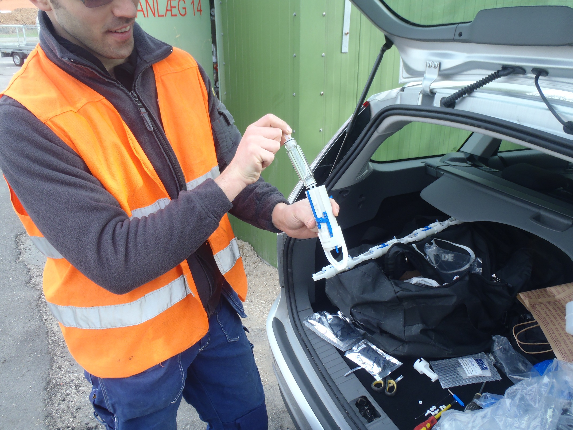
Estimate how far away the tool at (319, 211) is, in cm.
94.5
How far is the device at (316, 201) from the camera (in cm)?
94.5
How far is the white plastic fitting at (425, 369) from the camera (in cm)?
147.0
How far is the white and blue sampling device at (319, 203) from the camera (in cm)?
94.5
